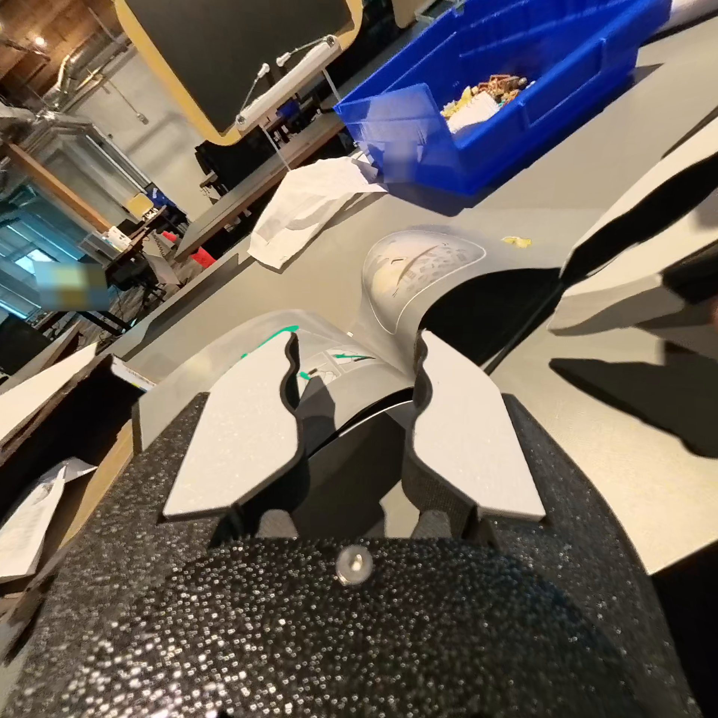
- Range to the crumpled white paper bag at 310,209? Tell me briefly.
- Around 43.5 centimetres.
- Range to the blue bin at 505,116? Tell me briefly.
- Around 25.1 centimetres.
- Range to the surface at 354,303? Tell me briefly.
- Around 29.3 centimetres.
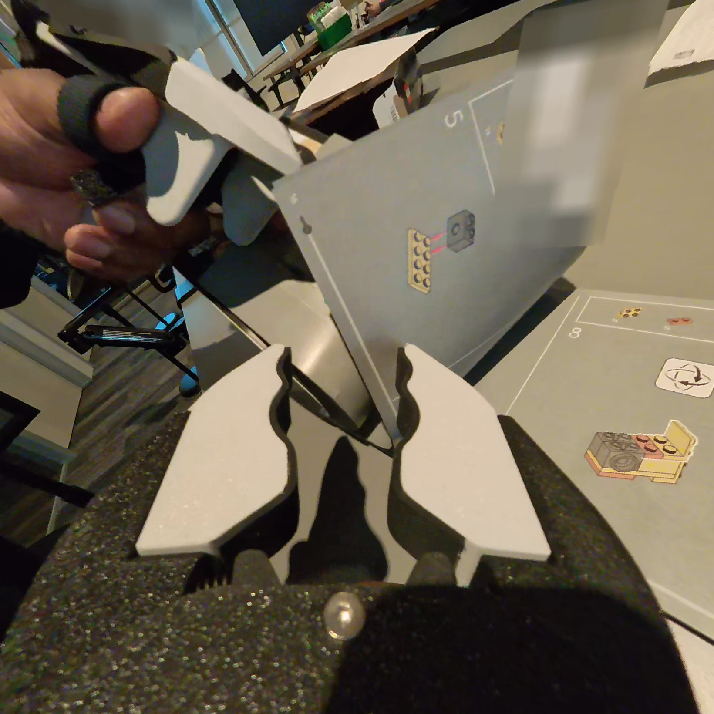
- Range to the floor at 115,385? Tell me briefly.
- Around 254.1 centimetres.
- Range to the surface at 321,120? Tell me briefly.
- Around 48.0 centimetres.
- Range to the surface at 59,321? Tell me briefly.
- Around 316.6 centimetres.
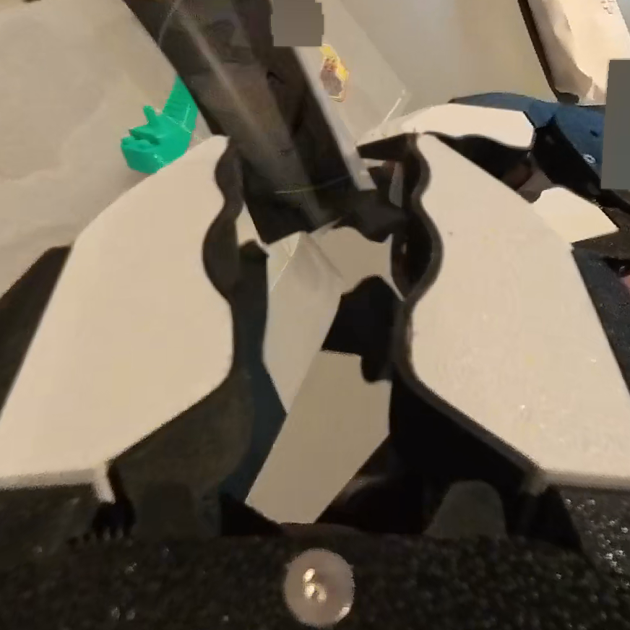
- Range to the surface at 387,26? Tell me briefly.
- Around 34.0 centimetres.
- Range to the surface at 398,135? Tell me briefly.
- Around 22.4 centimetres.
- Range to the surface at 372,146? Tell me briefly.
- Around 22.5 centimetres.
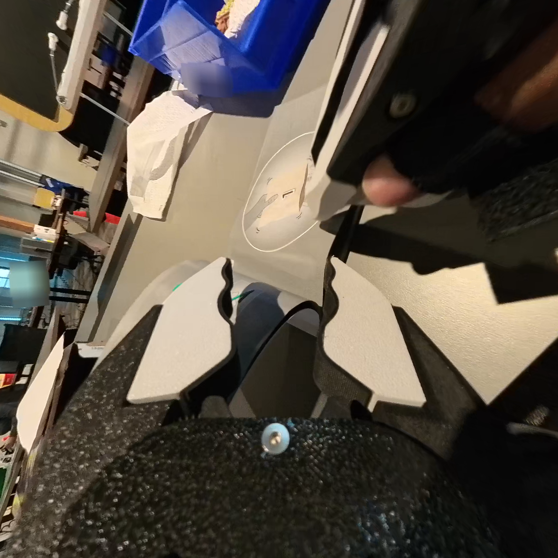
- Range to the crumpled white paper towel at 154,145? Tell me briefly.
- Around 36.9 centimetres.
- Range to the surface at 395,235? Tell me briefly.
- Around 13.8 centimetres.
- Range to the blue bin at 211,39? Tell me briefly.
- Around 20.6 centimetres.
